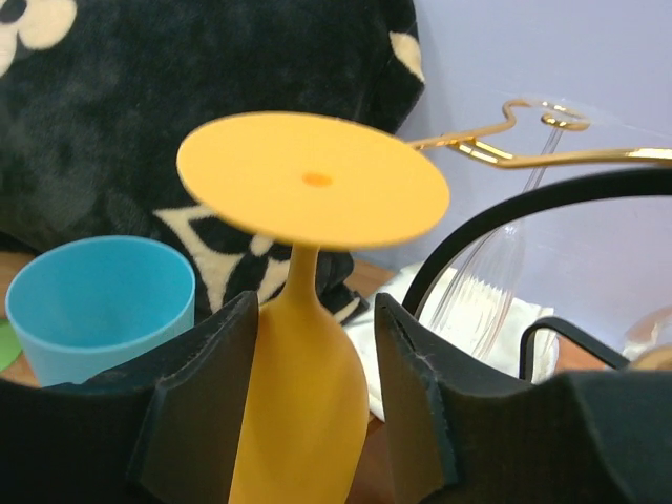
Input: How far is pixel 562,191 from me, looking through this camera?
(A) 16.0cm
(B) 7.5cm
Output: (A)
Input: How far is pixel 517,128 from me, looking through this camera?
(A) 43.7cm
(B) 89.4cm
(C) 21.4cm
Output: (A)
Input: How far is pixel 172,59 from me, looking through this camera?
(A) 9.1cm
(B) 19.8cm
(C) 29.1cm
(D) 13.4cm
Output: (C)
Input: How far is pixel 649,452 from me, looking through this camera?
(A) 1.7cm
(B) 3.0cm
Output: (B)
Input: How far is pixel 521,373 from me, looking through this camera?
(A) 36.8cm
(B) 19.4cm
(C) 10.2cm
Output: (B)
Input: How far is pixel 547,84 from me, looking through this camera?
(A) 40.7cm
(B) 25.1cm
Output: (A)
